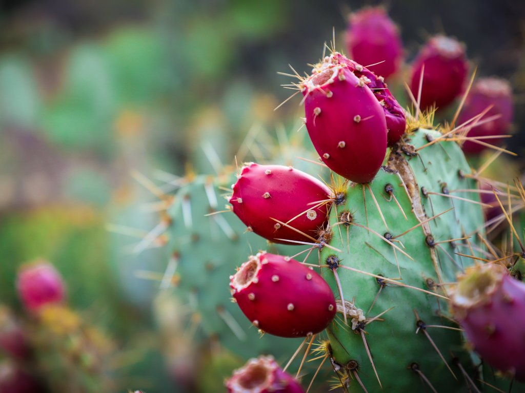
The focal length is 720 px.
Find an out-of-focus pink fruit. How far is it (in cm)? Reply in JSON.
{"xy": [481, 103], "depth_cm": 49.5}
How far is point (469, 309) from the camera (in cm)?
27.7
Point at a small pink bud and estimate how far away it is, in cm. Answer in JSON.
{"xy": [40, 285], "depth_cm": 60.3}
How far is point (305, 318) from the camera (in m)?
0.322
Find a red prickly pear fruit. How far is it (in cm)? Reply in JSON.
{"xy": [345, 121], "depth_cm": 31.5}
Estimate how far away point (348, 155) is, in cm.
32.4
